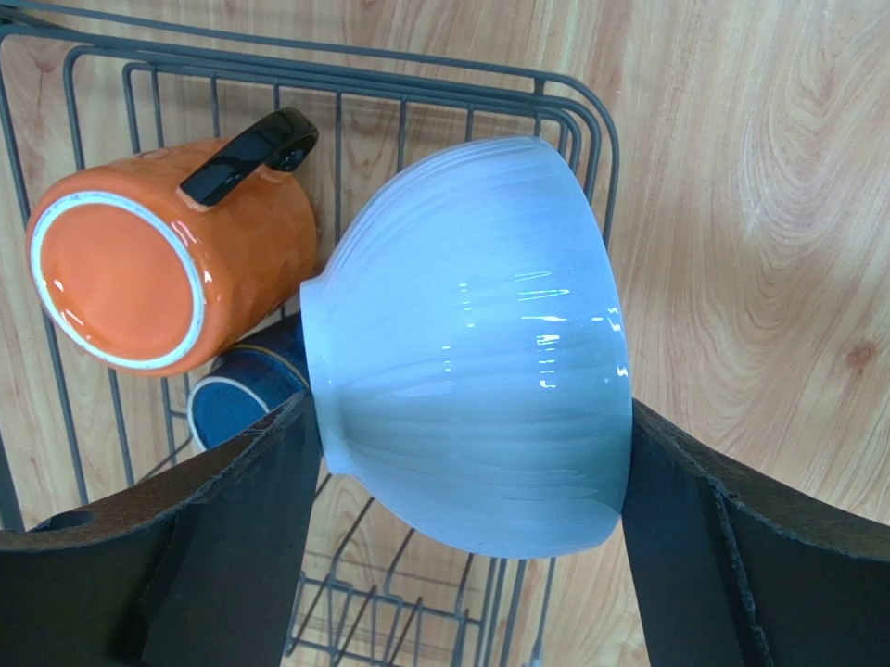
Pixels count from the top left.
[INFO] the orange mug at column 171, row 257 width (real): 115 millimetres
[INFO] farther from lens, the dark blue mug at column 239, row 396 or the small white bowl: the dark blue mug
